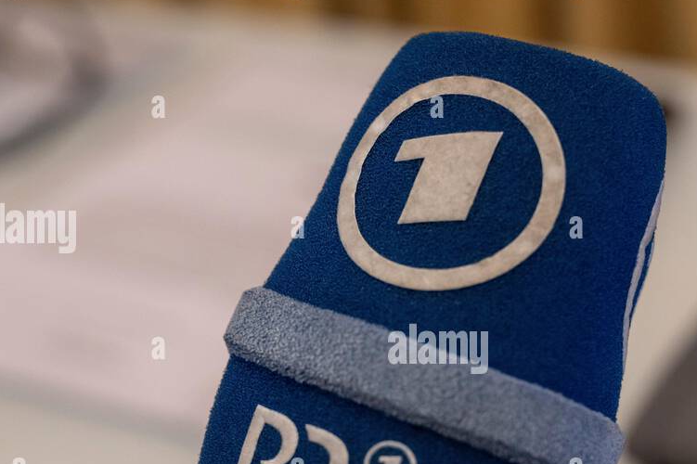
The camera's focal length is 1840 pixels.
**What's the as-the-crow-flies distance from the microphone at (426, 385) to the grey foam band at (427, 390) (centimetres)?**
Around 0.1 cm.

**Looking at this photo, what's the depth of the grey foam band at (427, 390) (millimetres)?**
Around 349 mm.

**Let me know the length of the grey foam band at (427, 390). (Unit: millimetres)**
Around 78 mm.

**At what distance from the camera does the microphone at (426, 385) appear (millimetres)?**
Around 349 mm.

